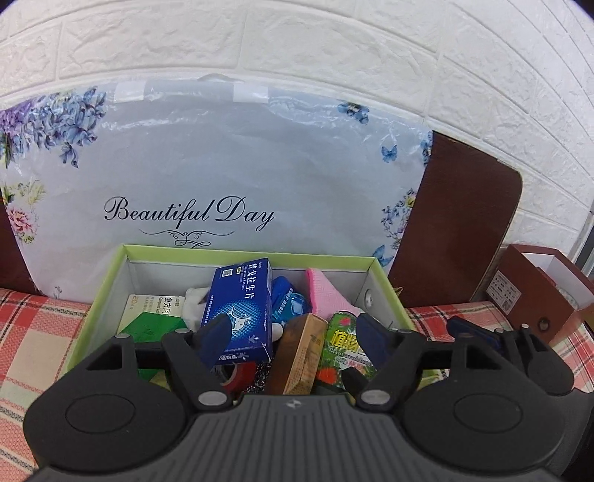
The 3D distance between the lime-green storage box at (x=244, y=257) and point (x=391, y=177) comes to 0.172 meters.
The camera's distance to the floral box at (x=344, y=348) comes out to 0.216 meters.
Of the blue medicine box at (x=241, y=307) and the lime-green storage box at (x=244, y=257), the camera is closer to the blue medicine box.
